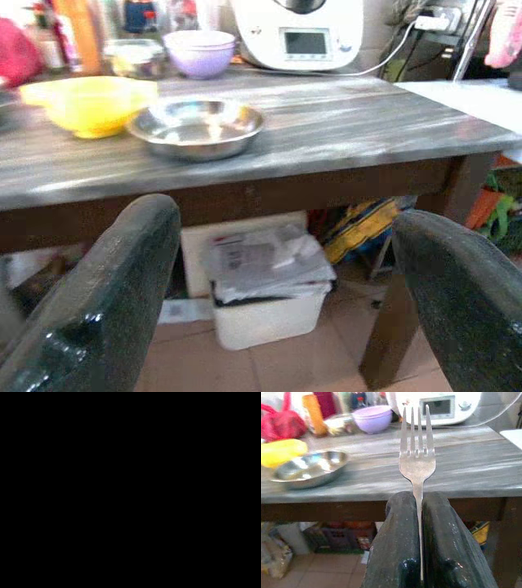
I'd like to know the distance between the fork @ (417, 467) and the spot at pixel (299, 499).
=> 0.316 m
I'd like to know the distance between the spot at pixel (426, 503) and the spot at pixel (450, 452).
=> 0.401 m
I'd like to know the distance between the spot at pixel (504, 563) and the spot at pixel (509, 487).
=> 0.218 m
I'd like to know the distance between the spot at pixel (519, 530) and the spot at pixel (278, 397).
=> 1.111 m
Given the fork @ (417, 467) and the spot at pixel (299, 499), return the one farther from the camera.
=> the spot at pixel (299, 499)
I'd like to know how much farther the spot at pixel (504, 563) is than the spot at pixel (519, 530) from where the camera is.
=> 0.056 m
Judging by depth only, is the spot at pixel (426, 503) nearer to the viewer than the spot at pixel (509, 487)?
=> yes
